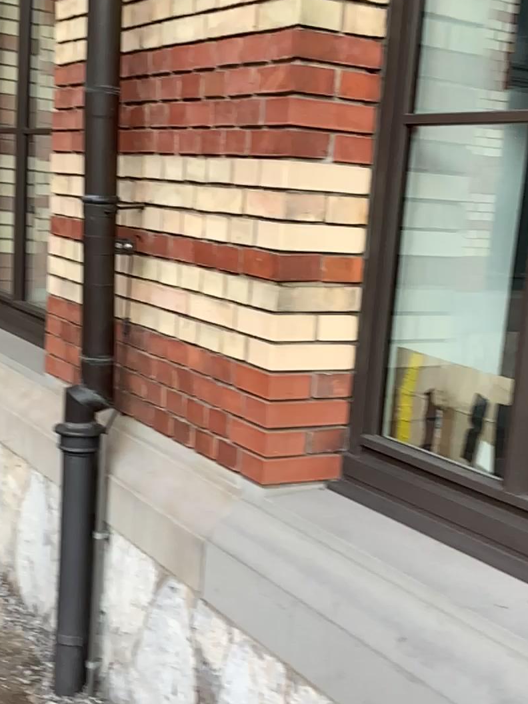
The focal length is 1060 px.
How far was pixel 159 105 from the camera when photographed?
2931 mm

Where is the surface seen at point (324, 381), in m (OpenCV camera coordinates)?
(0.15, 0.07, 2.57)

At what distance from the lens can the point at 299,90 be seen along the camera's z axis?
249cm

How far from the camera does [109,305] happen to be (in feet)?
10.3

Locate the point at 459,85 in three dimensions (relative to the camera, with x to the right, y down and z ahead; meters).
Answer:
(0.50, -0.68, 2.72)

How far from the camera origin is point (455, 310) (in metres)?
2.85

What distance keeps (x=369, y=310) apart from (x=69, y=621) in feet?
4.48

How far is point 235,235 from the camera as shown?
264 centimetres

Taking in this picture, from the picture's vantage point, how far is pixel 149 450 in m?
3.01

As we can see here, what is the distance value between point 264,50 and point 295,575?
1.24m

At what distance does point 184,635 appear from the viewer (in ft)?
8.83

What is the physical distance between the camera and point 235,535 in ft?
8.27

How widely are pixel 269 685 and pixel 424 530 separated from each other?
1.61 feet

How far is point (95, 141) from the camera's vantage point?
2.98 metres

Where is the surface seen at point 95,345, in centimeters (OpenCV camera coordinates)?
(-48, -2, 304)
